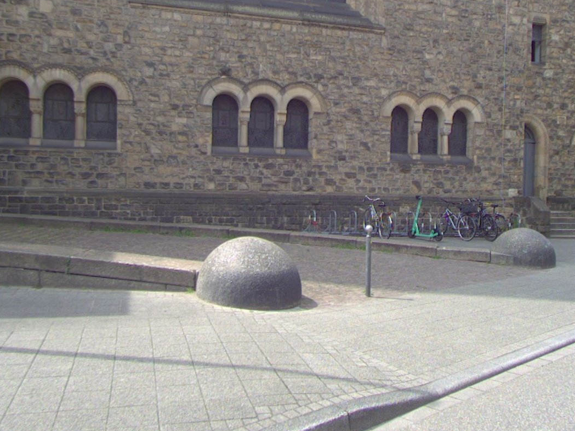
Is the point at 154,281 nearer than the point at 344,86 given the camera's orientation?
Yes

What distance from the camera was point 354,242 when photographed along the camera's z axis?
11.8 m

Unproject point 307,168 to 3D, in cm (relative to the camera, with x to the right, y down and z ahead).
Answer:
(58, -128, 1536)

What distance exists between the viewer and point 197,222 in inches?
570

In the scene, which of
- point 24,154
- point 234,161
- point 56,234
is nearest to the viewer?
point 56,234

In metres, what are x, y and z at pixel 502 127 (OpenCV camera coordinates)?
(6.74, -2.65, 17.00)

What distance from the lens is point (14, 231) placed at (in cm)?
1033

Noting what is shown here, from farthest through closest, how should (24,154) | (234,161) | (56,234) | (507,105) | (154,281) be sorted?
(507,105) → (234,161) → (24,154) → (56,234) → (154,281)

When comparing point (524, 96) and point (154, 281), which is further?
point (524, 96)

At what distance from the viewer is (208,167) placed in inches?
571

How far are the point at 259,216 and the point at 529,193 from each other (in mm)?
10055

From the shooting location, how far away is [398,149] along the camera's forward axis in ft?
54.2

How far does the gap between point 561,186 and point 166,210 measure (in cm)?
1357

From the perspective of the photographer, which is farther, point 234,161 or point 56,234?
point 234,161

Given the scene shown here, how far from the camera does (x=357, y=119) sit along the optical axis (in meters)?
15.6

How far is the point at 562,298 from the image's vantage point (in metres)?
7.61

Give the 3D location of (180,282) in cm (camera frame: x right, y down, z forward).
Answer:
(-132, 79, 672)

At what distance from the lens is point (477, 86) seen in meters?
16.7

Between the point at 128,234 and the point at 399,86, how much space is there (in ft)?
29.6

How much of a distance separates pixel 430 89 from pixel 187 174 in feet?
25.0

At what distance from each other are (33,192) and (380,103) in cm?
964

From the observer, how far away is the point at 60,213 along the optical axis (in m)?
13.5

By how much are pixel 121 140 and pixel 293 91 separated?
4815 millimetres
